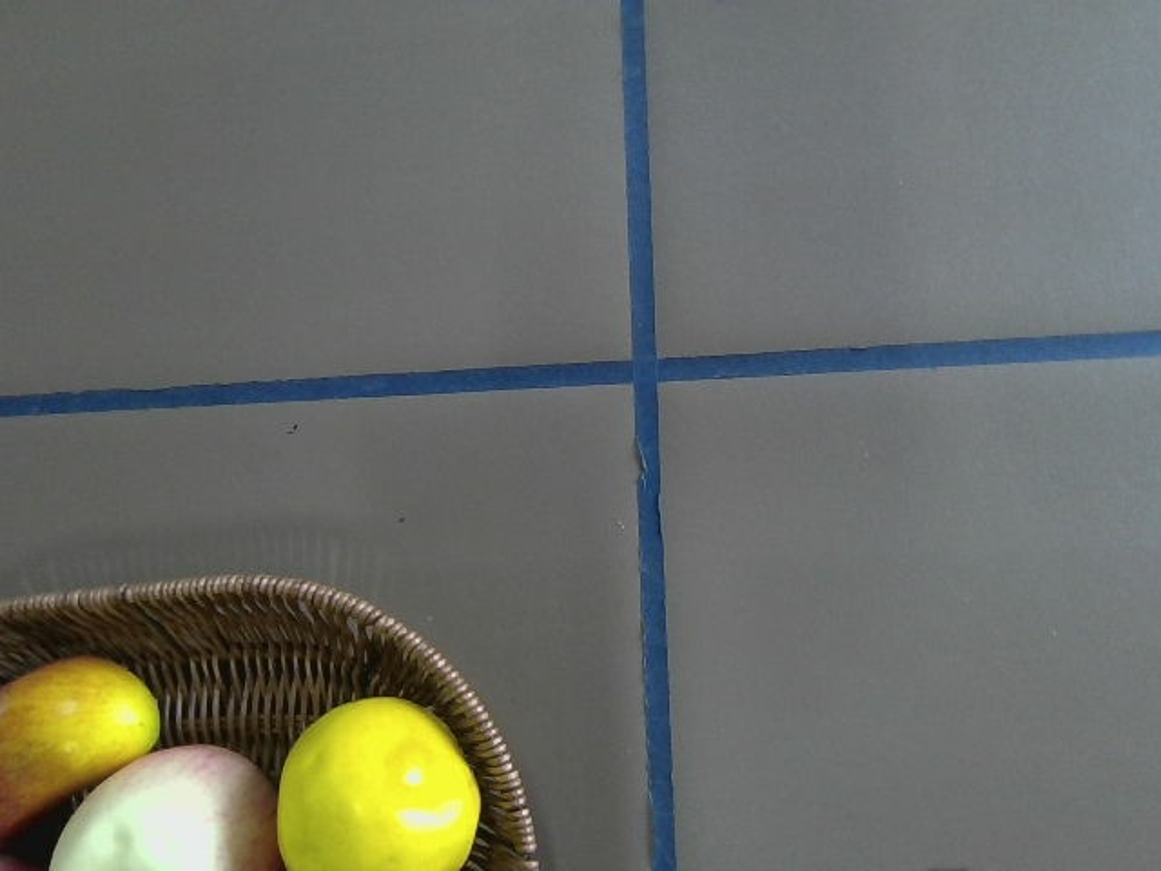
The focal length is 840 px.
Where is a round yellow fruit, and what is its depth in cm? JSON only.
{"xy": [376, 790], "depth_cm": 29.3}
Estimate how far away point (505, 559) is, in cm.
36.6
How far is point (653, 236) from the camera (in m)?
0.364
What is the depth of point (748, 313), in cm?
35.7
